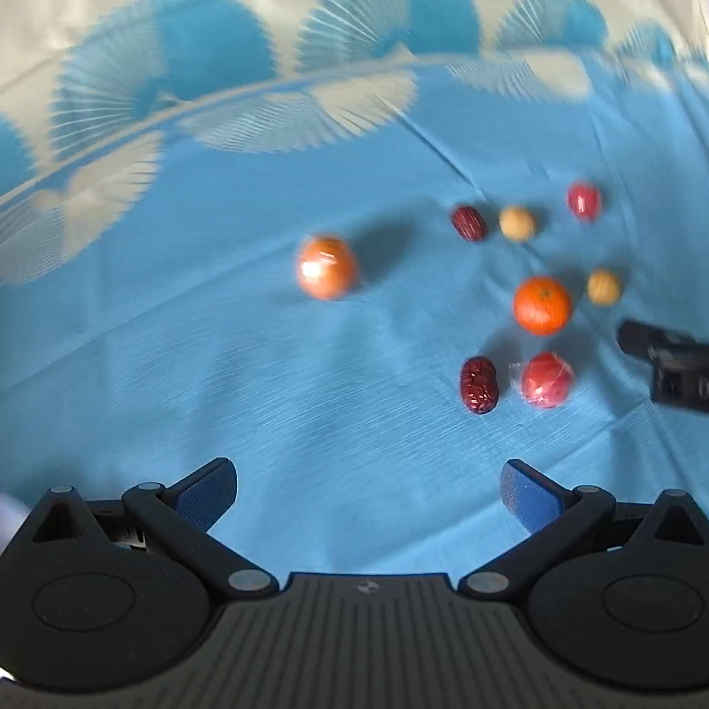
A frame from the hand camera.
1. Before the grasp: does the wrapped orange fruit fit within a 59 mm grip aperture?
yes
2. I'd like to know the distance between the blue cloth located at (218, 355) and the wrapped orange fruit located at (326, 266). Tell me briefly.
That's roughly 87 mm.
